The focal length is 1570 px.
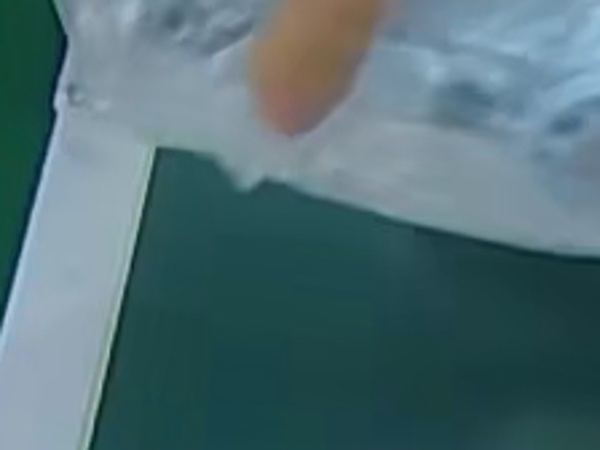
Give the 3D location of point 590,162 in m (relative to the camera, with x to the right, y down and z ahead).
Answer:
(0.068, -0.015, 0.363)

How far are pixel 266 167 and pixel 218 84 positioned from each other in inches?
0.92

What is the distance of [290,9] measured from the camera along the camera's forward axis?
0.34 metres

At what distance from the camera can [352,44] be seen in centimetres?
34.2

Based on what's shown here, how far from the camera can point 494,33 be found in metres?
0.36

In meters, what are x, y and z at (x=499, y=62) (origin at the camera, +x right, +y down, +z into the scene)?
(0.046, -0.037, 0.359)

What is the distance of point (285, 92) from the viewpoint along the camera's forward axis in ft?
1.14

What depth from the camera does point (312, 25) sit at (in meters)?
0.34

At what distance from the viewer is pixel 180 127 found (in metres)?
0.36

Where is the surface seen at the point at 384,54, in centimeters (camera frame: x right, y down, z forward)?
(2.0, -4.0, 36.7)

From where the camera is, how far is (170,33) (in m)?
0.36

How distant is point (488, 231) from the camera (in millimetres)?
382

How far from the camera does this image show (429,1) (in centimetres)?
36.5
